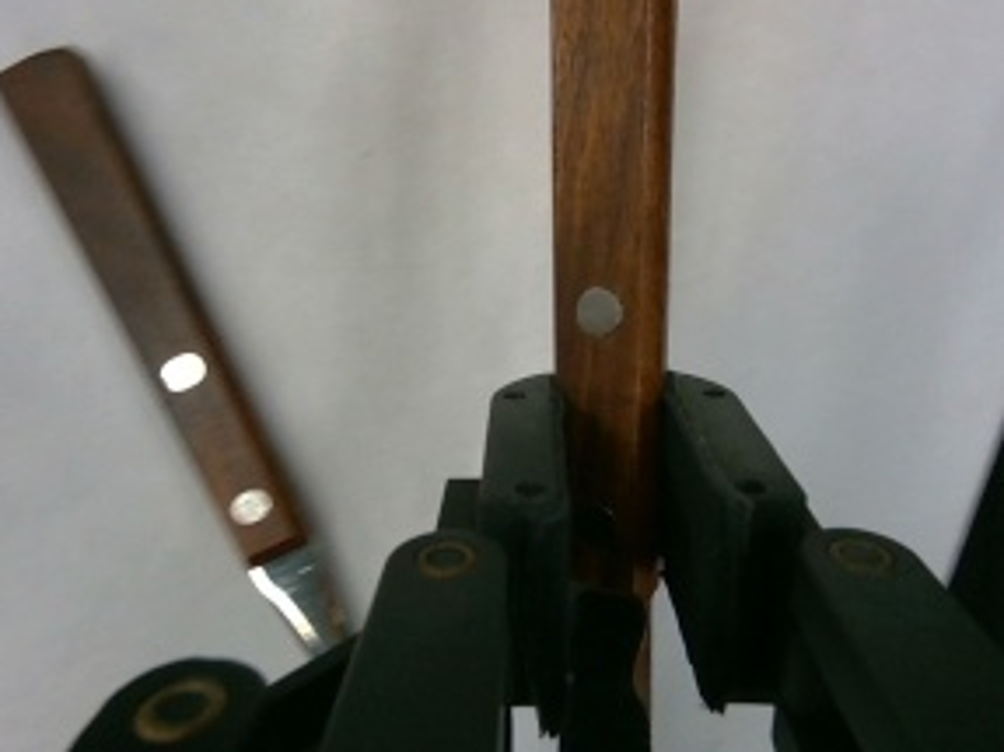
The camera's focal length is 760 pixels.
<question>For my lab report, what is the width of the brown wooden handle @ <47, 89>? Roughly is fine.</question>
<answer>Close to 13 mm.</answer>
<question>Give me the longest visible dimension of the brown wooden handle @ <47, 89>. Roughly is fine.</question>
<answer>I'd guess 97 mm.</answer>
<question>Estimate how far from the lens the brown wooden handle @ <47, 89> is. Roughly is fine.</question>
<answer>Its depth is about 132 mm.</answer>
